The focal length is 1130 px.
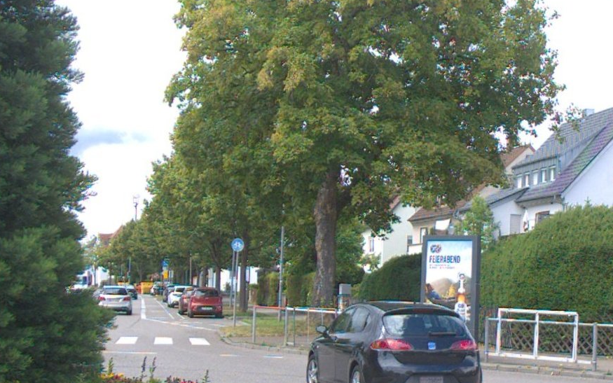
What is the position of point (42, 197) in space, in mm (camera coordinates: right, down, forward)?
(-2857, 72, 12553)

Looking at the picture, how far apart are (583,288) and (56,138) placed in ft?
49.6

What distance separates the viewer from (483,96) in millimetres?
37045

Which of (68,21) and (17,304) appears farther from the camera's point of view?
(68,21)

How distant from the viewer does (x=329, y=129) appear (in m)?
31.3

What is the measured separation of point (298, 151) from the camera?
3108 centimetres

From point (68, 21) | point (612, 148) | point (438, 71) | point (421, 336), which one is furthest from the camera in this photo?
point (612, 148)

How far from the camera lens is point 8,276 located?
11.6m

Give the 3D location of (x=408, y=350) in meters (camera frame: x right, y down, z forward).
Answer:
(1.31, 1.94, 14.38)

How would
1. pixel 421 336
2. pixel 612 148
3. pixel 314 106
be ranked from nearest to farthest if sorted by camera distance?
pixel 421 336
pixel 314 106
pixel 612 148

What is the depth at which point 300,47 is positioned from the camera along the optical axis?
112 feet

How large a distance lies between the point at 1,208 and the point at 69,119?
2318 mm

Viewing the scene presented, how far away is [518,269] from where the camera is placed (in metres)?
26.6

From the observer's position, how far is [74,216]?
43.5ft

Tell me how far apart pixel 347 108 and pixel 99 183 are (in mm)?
20036

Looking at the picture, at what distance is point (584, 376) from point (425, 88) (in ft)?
52.3

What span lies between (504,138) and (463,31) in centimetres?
585

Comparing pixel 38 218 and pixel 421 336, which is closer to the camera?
pixel 38 218

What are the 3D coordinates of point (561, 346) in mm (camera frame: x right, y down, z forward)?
(5938, 3439, 25872)

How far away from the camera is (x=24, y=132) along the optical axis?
482 inches

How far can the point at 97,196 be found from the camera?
1333cm

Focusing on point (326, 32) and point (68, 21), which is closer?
point (68, 21)

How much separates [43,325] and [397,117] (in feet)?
72.0
